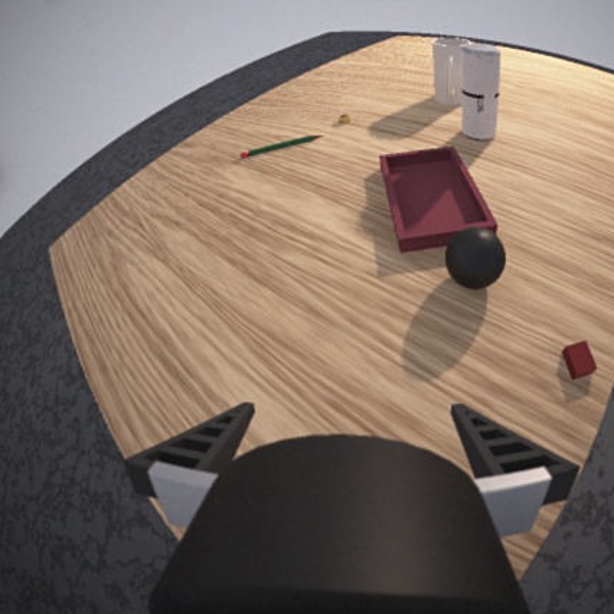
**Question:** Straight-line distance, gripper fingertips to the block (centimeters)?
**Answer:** about 19.1 cm

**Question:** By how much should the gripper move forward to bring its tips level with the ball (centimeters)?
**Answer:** about 13.0 cm

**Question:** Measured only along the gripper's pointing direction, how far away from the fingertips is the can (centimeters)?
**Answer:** about 29.1 cm

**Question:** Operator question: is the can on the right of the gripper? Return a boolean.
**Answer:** true

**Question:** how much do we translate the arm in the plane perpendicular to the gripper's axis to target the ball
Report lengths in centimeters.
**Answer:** right 9.0 cm / up 4.9 cm

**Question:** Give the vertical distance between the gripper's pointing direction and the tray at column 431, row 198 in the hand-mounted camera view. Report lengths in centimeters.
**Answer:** up 10.5 cm

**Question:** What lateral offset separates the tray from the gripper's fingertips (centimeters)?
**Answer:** right 8.2 cm

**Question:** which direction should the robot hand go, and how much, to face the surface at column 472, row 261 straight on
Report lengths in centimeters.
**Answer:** right 8.8 cm / up 4.7 cm

